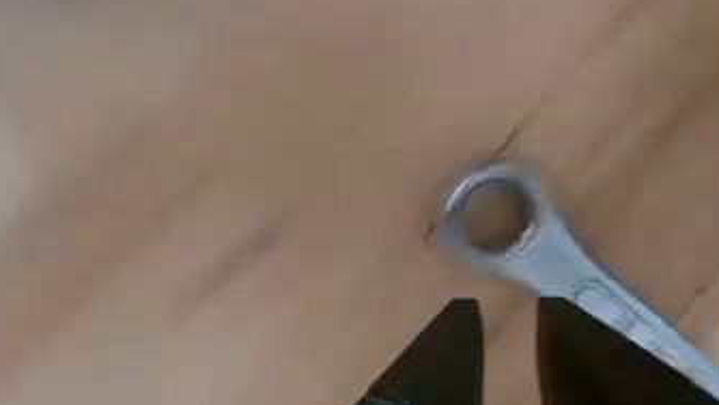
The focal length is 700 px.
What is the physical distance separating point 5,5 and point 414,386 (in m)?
0.08

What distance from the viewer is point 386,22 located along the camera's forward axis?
114 millimetres

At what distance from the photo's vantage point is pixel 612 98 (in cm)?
12.0

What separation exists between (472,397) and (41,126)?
80mm

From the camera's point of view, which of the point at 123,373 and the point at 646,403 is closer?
the point at 646,403

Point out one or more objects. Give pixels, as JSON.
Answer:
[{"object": "small silver wrench", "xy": [610, 315]}]

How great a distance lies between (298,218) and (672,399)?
0.07 meters

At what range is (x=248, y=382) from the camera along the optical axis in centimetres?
12.5

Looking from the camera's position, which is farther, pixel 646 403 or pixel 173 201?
pixel 173 201

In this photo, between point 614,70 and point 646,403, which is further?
point 614,70

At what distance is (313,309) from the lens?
0.404ft

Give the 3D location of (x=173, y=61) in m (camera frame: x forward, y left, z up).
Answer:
(0.113, 0.028, 0.022)

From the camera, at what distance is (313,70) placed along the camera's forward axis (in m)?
0.12

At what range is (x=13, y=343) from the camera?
0.12m

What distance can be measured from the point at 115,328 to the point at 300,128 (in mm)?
45

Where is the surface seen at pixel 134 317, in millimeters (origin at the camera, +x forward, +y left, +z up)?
(121, 37, -19)

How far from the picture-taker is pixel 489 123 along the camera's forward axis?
0.390 ft

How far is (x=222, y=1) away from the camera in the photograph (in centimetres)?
11.1
